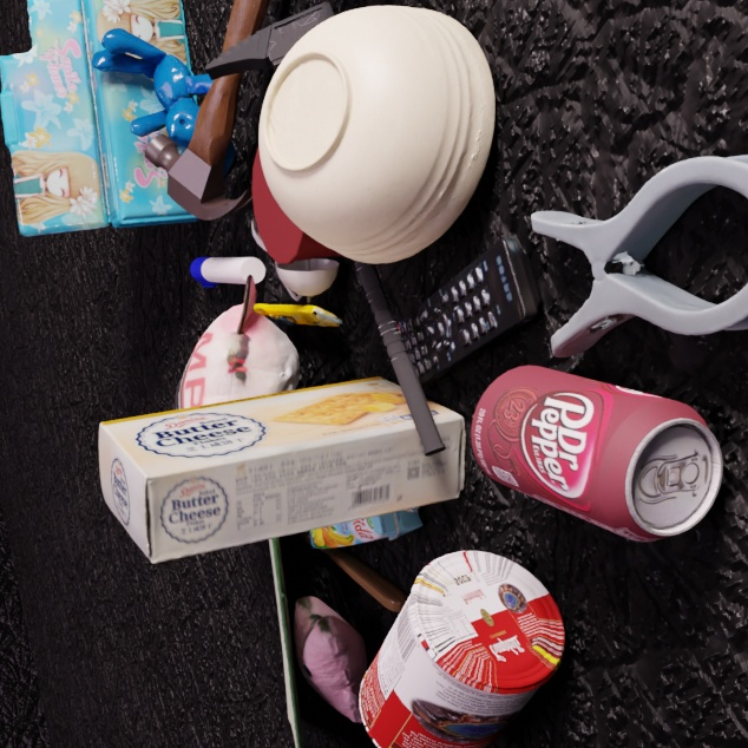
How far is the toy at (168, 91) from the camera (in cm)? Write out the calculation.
Edge pixels: (91, 61), (196, 118)
Actual size parallel to the image plane ~ 10.7 cm
Size in the image = sqrt((196 - 91)**2 + (118 - 61)**2) = 119 px
Focal length ~ 1080 px
Distance from the camera = focal length * actual size / size in the image = 1080 * 10.7 / 119 = 97.1 cm
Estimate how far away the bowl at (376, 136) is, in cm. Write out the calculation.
Edge pixels: (376, 6), (376, 264)
Actual size parallel to the image plane ~ 14.8 cm
Size in the image = 264 - 6 = 258 px
Distance from the camera = focal length * actual size / size in the image = 1080 * 14.8 / 258 = 62.0 cm
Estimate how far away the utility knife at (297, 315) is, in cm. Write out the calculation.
Edge pixels: (254, 310), (339, 318)
Actual size parallel to the image plane ~ 6.6 cm
Size in the image = sqrt((339 - 254)**2 + (318 - 310)**2) = 85 px
Distance from the camera = focal length * actual size / size in the image = 1080 * 6.6 / 85 = 83.9 cm
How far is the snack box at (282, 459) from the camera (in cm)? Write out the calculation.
Edge pixels: (102, 496), (466, 436)
Actual size parallel to the image plane ~ 23.2 cm
Size in the image = sqrt((466 - 102)**2 + (496 - 436)**2) = 369 px
Distance from the camera = focal length * actual size / size in the image = 1080 * 23.2 / 369 = 67.9 cm
